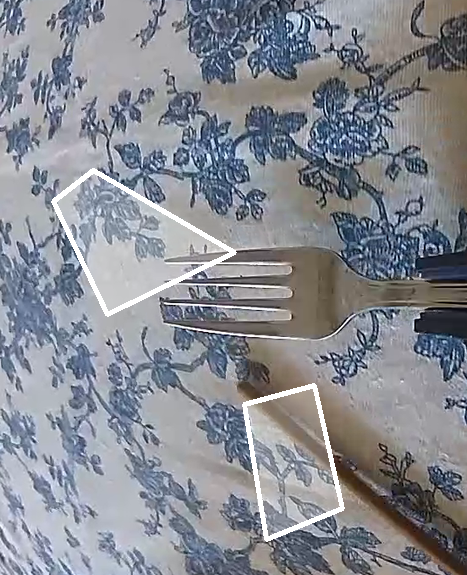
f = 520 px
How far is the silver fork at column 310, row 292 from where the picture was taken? About 14.5 cm from the camera.
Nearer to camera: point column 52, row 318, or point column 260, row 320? I'd say point column 260, row 320.
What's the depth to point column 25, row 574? Estimated at 41.6 cm.
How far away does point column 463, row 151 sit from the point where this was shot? Estimated at 12.2 cm.
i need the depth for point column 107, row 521 The depth is 27.1 cm.
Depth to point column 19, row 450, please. Around 34.7 cm.
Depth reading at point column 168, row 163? 19.7 cm, roughly.
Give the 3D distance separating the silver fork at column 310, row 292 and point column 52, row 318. approx 17.8 cm
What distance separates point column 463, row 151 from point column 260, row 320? Best guess: 8.2 cm.
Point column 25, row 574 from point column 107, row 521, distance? Looks like 24.0 cm.
